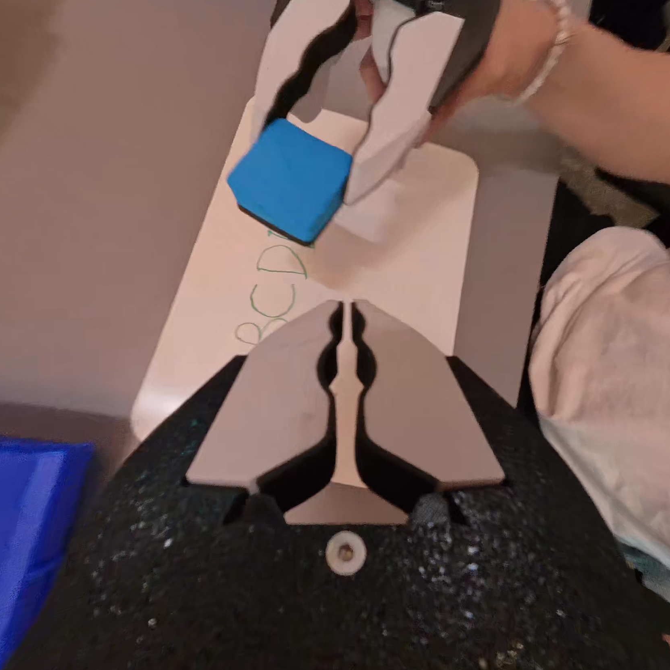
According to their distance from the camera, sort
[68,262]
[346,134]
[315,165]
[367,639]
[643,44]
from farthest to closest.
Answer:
1. [643,44]
2. [346,134]
3. [68,262]
4. [315,165]
5. [367,639]

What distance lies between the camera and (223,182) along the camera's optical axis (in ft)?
0.935

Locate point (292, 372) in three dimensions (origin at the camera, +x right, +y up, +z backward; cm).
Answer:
(-1.1, -1.0, -8.9)

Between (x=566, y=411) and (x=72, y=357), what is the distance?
433mm

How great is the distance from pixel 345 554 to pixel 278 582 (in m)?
0.011

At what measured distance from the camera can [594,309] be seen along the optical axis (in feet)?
1.136

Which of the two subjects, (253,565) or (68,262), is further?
(68,262)

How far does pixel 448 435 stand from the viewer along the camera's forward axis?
7.1cm

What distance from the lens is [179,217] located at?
0.904 ft

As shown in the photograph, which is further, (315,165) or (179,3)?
(179,3)

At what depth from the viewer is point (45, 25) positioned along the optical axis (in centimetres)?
29.6

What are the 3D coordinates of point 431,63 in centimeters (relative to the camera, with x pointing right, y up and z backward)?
(4.5, 12.5, -14.6)

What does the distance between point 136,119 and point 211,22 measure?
5.11 inches

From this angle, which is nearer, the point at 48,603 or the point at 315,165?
the point at 48,603

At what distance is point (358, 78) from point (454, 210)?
6.57 inches

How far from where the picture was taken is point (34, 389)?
0.238m

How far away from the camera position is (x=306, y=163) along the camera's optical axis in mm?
163

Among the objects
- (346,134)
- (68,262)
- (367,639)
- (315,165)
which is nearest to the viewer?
(367,639)

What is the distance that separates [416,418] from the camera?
2.95 inches

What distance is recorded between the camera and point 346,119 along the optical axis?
311mm

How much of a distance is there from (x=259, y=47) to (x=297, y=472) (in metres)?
0.402

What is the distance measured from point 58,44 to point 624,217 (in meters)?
1.721

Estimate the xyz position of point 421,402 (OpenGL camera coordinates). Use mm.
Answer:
(22, -17, -79)
